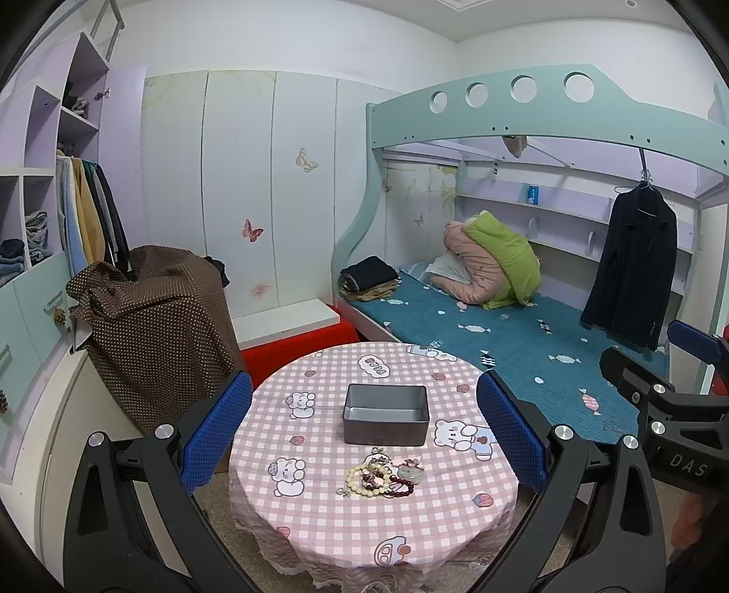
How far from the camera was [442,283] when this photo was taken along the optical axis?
176.3cm

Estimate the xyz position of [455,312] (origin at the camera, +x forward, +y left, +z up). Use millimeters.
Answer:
(1530, -512, -105)

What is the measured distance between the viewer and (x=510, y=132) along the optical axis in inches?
33.02

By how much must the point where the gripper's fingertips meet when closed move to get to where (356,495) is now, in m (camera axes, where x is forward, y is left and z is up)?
(0.215, 0.013, -0.272)

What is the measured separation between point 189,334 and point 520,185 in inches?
83.51

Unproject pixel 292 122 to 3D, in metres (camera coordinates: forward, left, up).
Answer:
(1.358, 0.421, 0.981)

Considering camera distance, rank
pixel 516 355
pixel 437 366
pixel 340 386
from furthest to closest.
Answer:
pixel 516 355 > pixel 437 366 > pixel 340 386

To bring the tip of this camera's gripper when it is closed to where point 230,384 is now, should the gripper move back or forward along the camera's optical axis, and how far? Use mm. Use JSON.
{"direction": "back", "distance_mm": 34}

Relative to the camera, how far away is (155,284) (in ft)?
2.62

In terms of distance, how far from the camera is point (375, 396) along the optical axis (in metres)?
0.51

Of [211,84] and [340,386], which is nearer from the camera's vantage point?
[340,386]

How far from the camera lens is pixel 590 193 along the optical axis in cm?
126.3

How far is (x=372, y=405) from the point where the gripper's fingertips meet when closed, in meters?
0.43

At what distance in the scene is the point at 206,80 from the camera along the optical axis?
993 millimetres

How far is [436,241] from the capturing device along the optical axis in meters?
2.22

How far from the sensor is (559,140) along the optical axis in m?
1.32

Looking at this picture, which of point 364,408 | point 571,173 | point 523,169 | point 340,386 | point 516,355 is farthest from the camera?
point 523,169

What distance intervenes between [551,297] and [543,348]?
753mm

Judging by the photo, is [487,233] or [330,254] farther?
[330,254]

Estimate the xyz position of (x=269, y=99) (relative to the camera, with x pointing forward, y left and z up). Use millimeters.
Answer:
(1234, 539, 1096)

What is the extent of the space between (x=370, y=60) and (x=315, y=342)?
1875 millimetres

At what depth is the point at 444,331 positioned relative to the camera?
4.415 feet

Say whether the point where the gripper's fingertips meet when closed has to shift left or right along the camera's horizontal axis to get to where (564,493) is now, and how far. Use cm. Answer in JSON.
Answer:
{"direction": "right", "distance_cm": 4.9}

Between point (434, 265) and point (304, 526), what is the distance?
5.602ft

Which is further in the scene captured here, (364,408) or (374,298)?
(374,298)

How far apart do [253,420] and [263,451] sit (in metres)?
0.09

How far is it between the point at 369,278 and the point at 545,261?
1.25 meters
